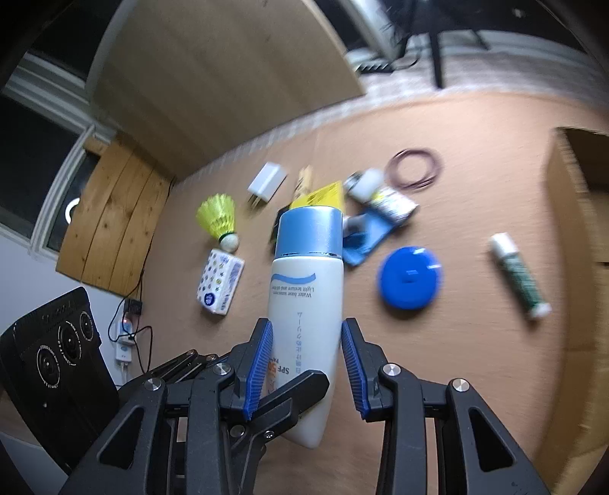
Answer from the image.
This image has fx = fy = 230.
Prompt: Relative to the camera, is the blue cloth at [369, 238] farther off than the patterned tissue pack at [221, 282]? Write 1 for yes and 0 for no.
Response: 0

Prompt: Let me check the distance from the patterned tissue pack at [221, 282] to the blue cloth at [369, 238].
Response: 180 mm.

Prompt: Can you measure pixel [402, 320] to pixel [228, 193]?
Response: 347 mm.

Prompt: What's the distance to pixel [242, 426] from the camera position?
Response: 77 mm.

